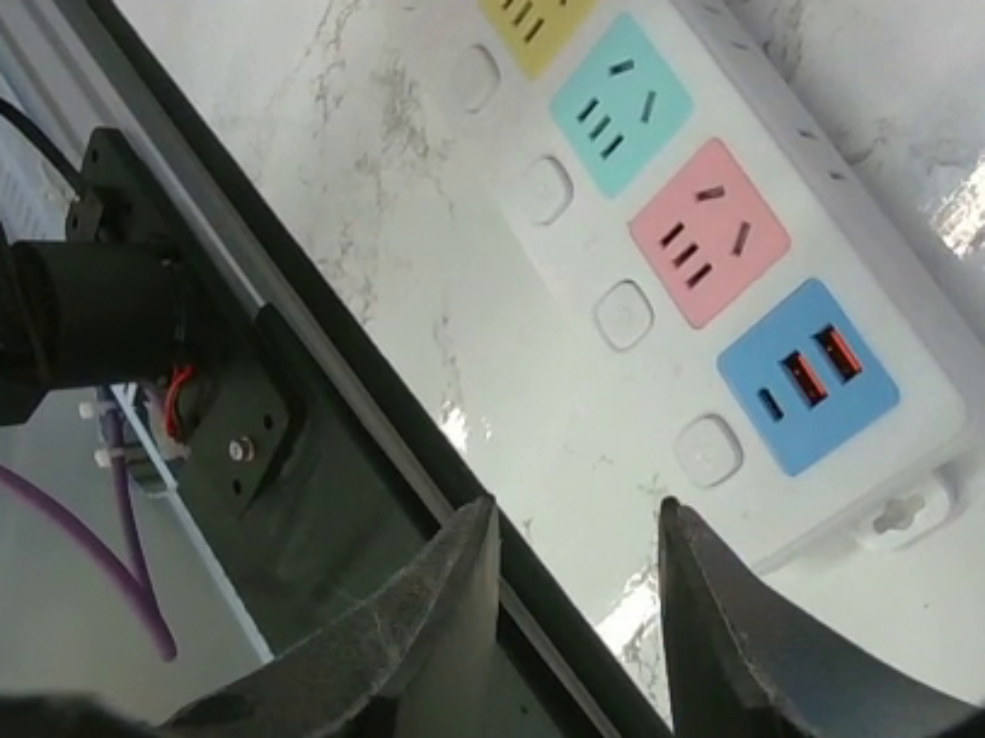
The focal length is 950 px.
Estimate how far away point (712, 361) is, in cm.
22.8
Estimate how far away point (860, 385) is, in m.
0.206
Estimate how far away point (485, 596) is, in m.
0.131
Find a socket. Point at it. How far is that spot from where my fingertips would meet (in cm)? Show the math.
Where the fingertips would meet: at (576, 526), depth: about 14.9 cm
Socket: at (707, 235), depth: about 22.6 cm
Forward = object depth - fingertip depth = 22.6 - 14.9 = 7.7 cm
Right of the fingertips: about 3.0 cm
Down from the fingertips: about -5.8 cm
Straight-line distance = sqrt(forward^2 + right^2 + down^2) = sqrt(7.7^2 + 3.0^2 + (-5.8)^2) = 10.1 cm
